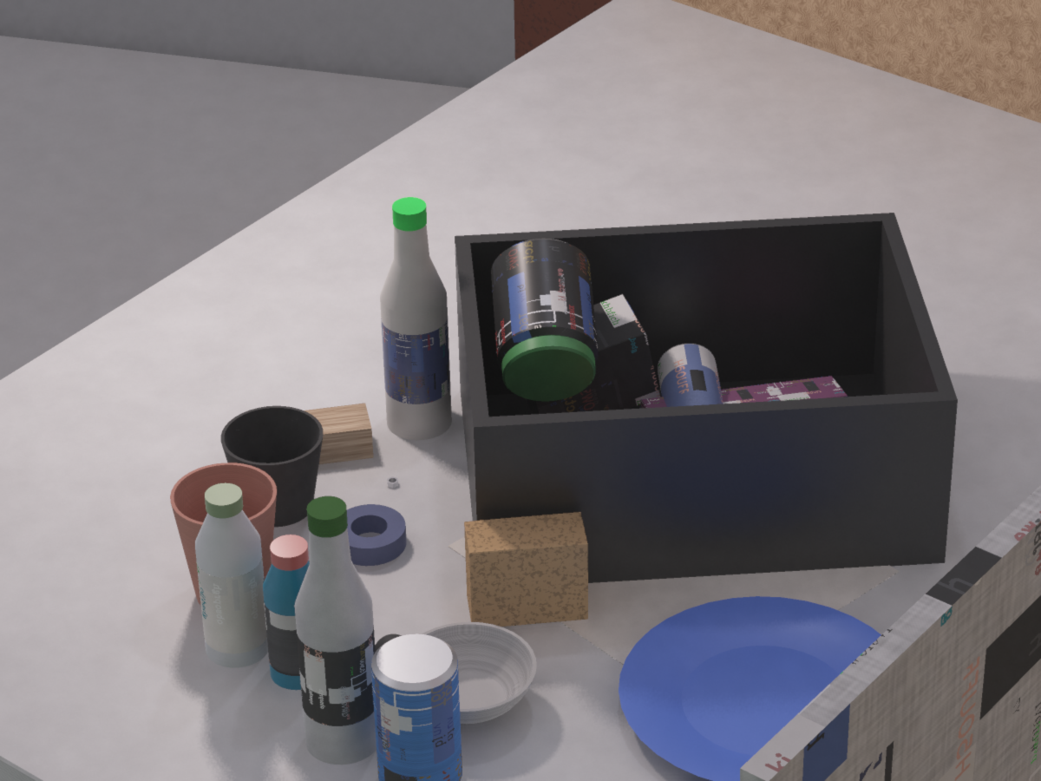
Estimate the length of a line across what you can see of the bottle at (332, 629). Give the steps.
True size ≈ 5.9 cm
Edge pixels: (297, 632), (373, 627)
Size in the image = sqrt((373 - 297)^2 + (632 - 627)^2) = 76 px
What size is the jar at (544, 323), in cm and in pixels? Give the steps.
True size ≈ 14.1 cm
Edge pixels: (539, 238), (550, 400)
Size in the image = sqrt((550 - 539)^2 + (400 - 238)^2) = 162 px
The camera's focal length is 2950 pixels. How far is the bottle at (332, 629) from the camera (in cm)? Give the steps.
Depth = focal length * true size / size in the image = 2950 * 5.9 / 76 = 229.0 cm
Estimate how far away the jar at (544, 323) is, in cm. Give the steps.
Depth = focal length * true size / size in the image = 2950 * 14.1 / 162 = 256.8 cm
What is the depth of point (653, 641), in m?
2.429
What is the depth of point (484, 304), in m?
2.692
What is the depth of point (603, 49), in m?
3.311
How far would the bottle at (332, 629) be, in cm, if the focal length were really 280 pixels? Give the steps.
Depth = focal length * true size / size in the image = 280 * 5.9 / 76 = 21.7 cm
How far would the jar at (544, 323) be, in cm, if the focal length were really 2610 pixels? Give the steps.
Depth = focal length * true size / size in the image = 2610 * 14.1 / 162 = 227.2 cm
